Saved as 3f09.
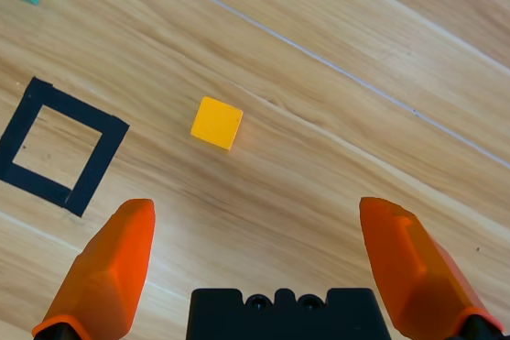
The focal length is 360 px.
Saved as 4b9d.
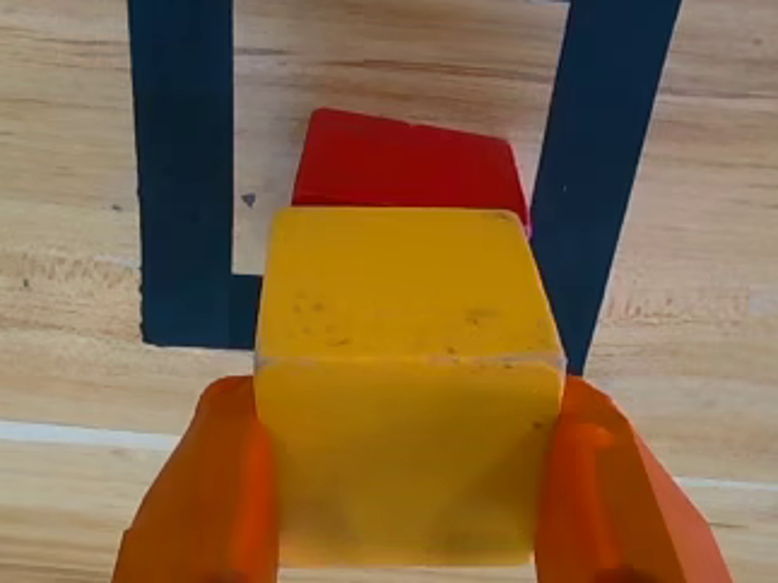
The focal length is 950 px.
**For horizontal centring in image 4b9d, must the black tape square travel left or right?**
right

